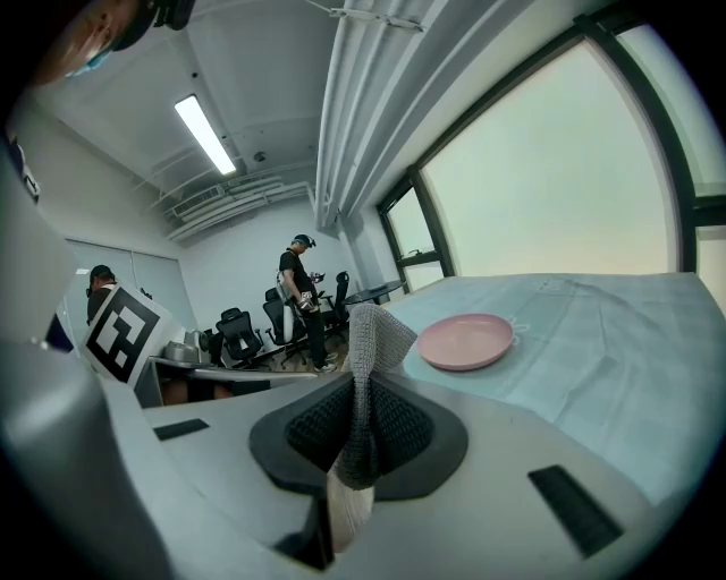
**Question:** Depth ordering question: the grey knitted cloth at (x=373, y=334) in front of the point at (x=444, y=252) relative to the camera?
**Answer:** Yep

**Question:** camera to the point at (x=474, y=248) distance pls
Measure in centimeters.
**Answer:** ~124.7 centimetres

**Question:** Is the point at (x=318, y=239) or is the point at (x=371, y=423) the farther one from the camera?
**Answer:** The point at (x=318, y=239)

